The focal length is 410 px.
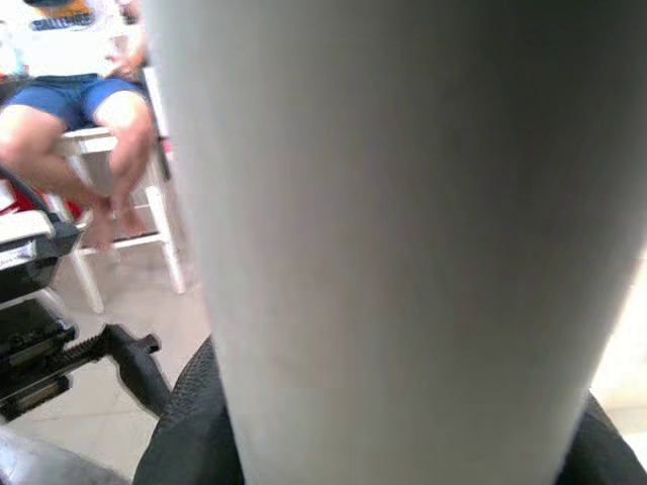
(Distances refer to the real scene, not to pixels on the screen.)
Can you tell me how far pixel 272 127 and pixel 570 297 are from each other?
0.139 ft

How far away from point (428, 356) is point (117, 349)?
0.871 feet

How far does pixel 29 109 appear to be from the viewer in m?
1.015

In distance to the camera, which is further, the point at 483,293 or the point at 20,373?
the point at 20,373

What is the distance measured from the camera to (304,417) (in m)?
0.061

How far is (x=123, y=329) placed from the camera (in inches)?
11.03

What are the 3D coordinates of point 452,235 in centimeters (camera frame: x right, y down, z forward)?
(1.5, 0.0, 4.7)

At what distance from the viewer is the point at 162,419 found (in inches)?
2.56

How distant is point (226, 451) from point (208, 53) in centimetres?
5.9

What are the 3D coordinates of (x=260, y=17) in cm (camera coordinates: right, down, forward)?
(-0.7, -2.2, 4.1)

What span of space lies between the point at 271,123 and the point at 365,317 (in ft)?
0.086

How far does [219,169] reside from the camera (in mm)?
49

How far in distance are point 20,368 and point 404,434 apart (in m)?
0.272

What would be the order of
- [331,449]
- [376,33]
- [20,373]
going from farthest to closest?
[20,373]
[331,449]
[376,33]

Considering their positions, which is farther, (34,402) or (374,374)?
(34,402)

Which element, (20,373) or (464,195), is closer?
(464,195)

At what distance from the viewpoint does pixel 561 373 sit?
5.7 centimetres

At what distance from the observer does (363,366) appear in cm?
5.5

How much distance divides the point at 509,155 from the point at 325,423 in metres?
0.045

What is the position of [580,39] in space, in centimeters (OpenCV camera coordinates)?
(2.5, -2.0, 4.0)

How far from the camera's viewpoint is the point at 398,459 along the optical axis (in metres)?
0.062

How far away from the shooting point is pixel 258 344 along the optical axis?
5.8cm

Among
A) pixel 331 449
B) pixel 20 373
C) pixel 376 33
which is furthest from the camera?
pixel 20 373
